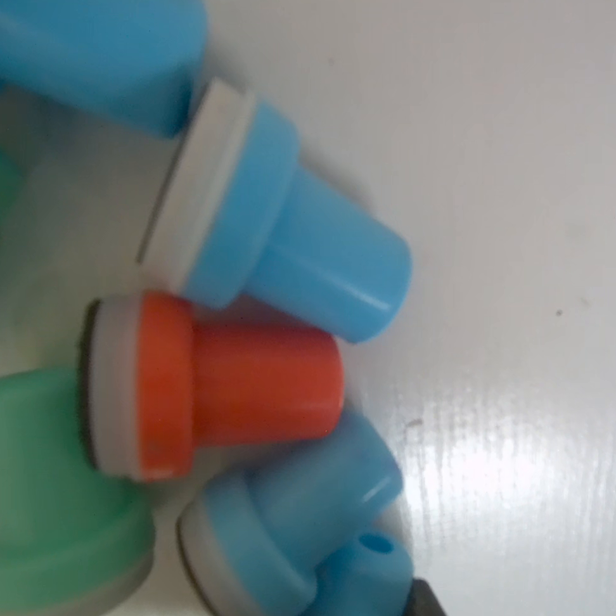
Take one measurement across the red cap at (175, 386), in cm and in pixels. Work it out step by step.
True span ≈ 3.6 cm
Edges: (82, 386), (343, 386)
Span in pixels = 343 - 82 = 261 px
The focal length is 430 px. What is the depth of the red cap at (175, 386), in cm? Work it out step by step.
Distance = focal length · true span / span in pixels = 430 · 3.6 / 261 = 5.9 cm
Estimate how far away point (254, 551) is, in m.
0.066
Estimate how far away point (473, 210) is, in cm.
7.5
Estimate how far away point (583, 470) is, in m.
0.096
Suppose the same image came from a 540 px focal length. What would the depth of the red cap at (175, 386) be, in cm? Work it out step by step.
Distance = focal length · true span / span in pixels = 540 · 3.6 / 261 = 7.4 cm
